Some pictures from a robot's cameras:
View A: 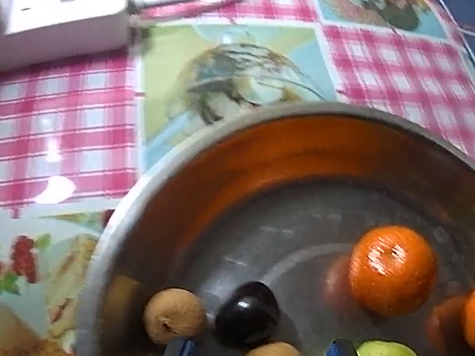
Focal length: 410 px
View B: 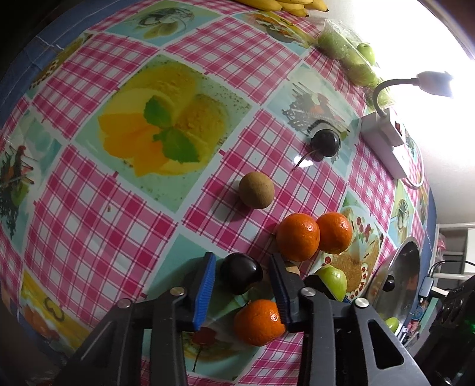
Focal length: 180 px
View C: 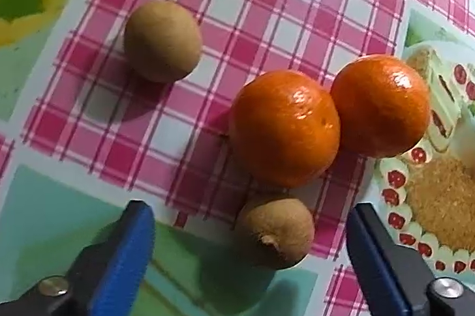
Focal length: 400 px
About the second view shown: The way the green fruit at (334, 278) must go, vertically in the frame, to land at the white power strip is up.
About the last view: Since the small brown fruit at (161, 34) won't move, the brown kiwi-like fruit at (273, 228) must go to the left in the image to meet it.
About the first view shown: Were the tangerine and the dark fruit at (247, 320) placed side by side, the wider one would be the tangerine.
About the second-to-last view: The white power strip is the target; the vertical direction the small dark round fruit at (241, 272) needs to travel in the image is up.
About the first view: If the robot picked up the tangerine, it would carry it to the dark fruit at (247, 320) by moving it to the left in the frame.
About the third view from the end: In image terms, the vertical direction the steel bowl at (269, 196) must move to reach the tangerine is down.
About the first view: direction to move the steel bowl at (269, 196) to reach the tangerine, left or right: right
